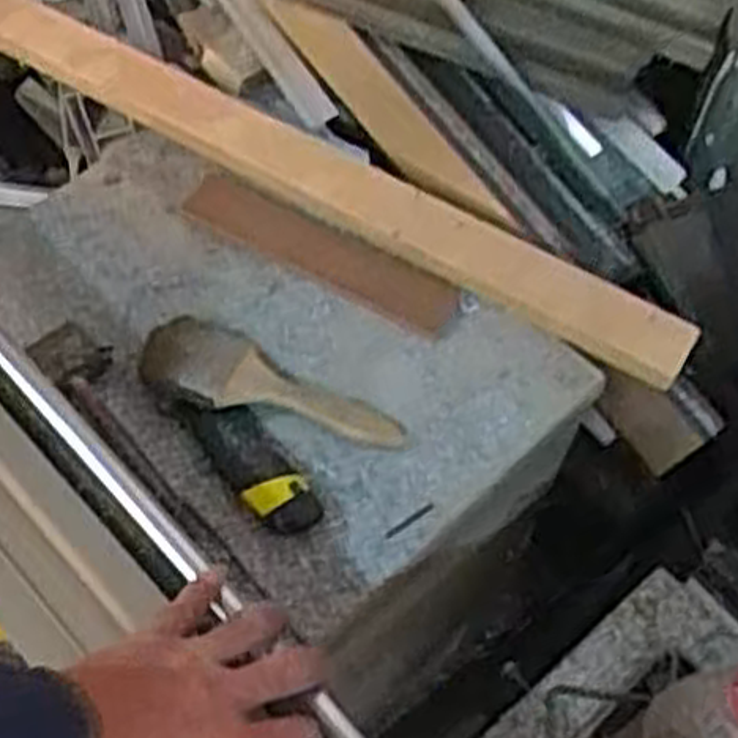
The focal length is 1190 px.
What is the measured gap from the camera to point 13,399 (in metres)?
0.711

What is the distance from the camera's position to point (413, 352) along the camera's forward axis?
85.3 centimetres

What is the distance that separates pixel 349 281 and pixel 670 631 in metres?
0.325

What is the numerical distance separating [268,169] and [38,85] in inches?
21.02

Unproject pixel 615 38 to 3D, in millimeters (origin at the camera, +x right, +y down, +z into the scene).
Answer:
(183, -247, 914)

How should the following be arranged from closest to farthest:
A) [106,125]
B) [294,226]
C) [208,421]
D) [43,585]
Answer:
1. [43,585]
2. [208,421]
3. [294,226]
4. [106,125]

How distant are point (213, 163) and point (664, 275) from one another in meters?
0.355

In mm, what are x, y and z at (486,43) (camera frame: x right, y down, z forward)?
(89, -248, 925)

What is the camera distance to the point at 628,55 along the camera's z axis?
36.38 inches

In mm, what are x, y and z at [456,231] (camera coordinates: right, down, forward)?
(63, -100, 880)

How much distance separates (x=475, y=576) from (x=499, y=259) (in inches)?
12.52

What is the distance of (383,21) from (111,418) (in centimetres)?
37.6

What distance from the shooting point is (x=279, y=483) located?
0.773 m

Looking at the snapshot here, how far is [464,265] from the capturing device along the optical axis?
0.872 m

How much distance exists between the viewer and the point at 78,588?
2.287ft

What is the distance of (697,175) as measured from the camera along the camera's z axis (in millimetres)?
948

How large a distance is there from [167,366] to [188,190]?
0.559 feet

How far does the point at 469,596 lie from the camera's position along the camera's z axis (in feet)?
3.546

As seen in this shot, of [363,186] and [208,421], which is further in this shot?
[363,186]

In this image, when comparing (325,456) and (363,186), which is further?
(363,186)

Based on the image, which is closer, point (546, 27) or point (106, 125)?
point (546, 27)

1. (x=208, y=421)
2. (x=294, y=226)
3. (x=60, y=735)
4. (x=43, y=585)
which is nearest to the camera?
(x=60, y=735)

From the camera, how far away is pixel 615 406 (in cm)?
85.6
